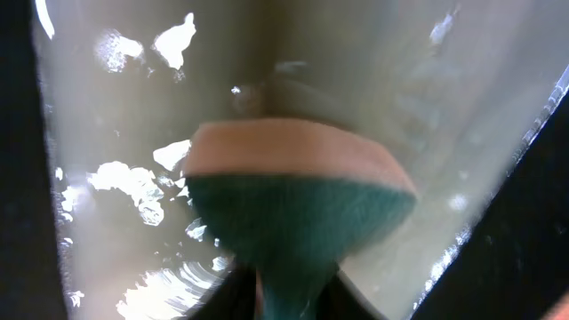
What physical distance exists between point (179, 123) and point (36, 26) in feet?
0.143

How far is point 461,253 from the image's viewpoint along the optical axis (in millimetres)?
136

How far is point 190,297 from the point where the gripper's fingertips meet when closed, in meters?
0.066

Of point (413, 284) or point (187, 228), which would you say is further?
point (413, 284)

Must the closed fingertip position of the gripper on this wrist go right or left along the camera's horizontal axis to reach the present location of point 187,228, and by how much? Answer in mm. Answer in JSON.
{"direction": "left", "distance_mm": 38}

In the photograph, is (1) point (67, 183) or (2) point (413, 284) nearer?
(1) point (67, 183)

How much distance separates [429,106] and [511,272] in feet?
0.255

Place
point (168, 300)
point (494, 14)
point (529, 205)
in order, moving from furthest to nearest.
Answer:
point (168, 300), point (529, 205), point (494, 14)

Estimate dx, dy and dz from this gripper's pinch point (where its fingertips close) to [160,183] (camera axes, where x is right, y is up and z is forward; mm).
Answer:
(-44, 26, 9)

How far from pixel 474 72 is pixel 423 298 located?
0.393 feet

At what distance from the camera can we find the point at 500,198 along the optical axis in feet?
0.402

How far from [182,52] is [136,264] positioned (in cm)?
9.0

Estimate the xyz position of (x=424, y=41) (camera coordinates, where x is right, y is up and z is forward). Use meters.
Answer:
(0.046, 0.038, 0.092)

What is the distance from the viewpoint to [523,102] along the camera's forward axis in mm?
106

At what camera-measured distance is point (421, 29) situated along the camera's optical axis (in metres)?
0.090

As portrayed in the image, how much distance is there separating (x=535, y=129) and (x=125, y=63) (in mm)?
149

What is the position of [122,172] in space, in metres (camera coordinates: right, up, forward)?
(-0.056, -0.005, 0.100)

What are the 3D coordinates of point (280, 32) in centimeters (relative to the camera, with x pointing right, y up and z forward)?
(0.0, 3.8, 8.6)

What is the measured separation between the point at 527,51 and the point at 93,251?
176 mm

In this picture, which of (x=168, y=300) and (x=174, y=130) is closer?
(x=174, y=130)

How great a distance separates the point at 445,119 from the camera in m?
0.106

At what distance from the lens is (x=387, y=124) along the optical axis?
0.342 feet

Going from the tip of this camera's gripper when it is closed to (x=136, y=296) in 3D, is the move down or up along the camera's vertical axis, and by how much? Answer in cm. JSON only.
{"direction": "down", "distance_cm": 2.8}

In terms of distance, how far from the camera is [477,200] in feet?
0.414

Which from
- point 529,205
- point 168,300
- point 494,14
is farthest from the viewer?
point 168,300

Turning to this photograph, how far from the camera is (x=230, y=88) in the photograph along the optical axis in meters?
0.091

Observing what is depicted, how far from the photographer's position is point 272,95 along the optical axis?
94mm
